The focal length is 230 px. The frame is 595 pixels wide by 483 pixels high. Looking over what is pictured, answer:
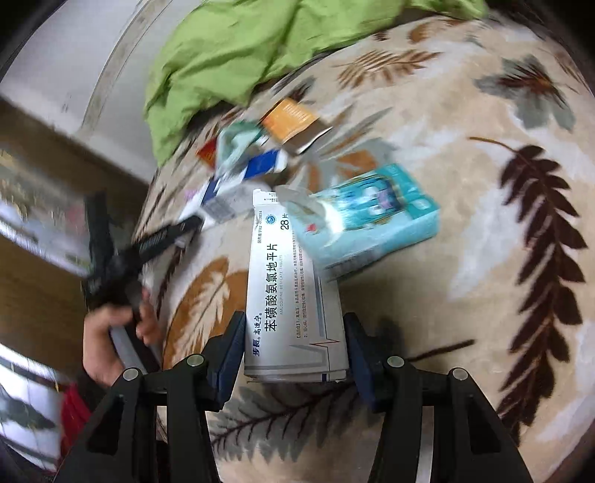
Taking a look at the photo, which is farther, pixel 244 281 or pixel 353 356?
pixel 244 281

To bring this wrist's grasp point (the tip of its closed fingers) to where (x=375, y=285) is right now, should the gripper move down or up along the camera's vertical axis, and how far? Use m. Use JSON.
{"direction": "up", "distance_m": 0.020}

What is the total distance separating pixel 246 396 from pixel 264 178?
0.188 m

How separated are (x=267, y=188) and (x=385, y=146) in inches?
4.67

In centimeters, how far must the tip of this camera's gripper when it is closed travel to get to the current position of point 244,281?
7.8

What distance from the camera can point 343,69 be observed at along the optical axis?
10.07 inches

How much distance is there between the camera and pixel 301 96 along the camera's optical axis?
0.935ft

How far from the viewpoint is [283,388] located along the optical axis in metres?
0.127

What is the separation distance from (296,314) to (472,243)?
10.1 centimetres

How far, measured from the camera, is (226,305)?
0.193m

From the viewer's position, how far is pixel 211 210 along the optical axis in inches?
9.62

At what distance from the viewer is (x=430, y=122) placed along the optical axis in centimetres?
13.7

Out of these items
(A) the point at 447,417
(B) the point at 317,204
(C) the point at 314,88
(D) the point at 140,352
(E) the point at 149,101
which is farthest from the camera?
(E) the point at 149,101

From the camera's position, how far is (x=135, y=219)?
3.040 ft

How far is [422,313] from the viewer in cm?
9.9

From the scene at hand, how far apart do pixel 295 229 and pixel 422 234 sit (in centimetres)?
7.0

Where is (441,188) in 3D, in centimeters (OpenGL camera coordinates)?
(9.3, 4.2, -11.7)

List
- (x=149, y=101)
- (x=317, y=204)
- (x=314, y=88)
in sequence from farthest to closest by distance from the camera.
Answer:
(x=149, y=101) → (x=314, y=88) → (x=317, y=204)

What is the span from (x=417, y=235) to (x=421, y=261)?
0.56 inches

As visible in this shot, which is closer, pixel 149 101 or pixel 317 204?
pixel 317 204

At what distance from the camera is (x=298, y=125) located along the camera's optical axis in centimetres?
20.3

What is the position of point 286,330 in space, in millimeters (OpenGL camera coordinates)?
(-3, -35, -103)

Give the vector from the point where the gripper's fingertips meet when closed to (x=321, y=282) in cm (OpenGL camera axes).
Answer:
(1.3, 2.3, 1.6)

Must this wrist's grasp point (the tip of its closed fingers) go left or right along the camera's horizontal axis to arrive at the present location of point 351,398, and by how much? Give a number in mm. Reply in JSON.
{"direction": "right", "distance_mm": 30}

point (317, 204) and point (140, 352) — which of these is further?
point (140, 352)

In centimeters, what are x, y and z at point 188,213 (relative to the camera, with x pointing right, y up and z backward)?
(-14.4, 5.9, -28.8)

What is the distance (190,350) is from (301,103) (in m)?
0.343
